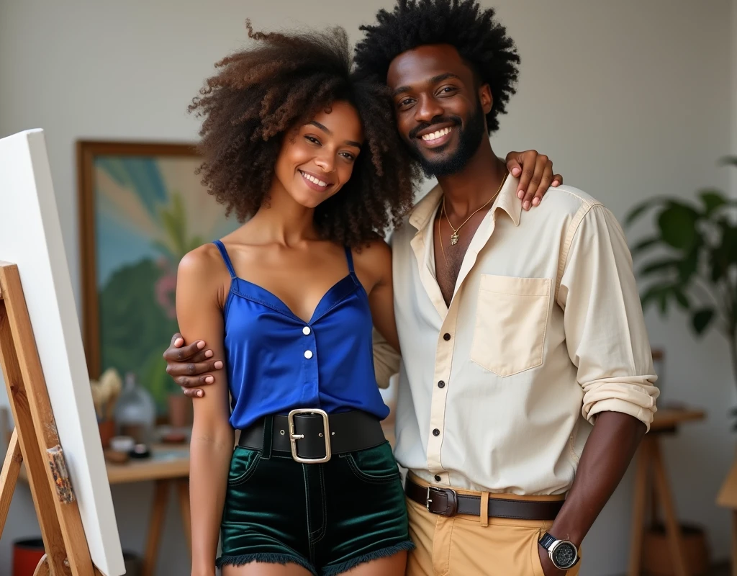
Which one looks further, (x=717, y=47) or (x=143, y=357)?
(x=717, y=47)

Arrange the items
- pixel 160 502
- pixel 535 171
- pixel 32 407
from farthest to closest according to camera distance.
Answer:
pixel 160 502 > pixel 535 171 > pixel 32 407

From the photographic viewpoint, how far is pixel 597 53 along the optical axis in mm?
4539

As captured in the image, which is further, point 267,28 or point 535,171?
point 267,28

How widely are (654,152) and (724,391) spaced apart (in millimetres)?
1527

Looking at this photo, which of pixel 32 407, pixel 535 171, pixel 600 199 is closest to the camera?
pixel 32 407

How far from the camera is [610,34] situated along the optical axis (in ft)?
15.0

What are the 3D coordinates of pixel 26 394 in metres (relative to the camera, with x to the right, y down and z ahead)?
(-0.58, 0.18, 1.38)

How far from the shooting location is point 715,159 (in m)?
4.96

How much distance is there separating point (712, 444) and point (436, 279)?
371 centimetres

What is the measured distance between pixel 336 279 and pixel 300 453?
413 mm

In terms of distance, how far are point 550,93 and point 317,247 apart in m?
2.90

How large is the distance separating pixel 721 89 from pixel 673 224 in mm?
1209

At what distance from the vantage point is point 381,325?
2064mm

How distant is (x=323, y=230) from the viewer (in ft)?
6.49

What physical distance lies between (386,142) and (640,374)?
2.52ft

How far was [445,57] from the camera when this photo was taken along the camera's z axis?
1919 mm

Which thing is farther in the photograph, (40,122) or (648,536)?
(648,536)

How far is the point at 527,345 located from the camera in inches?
69.1

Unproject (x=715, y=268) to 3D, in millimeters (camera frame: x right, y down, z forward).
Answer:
(1903, -109, 4453)

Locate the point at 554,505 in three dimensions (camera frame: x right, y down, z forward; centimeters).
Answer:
(40, 47, 176)

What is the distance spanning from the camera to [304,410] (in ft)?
5.51

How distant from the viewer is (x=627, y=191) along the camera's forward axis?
4.66 metres
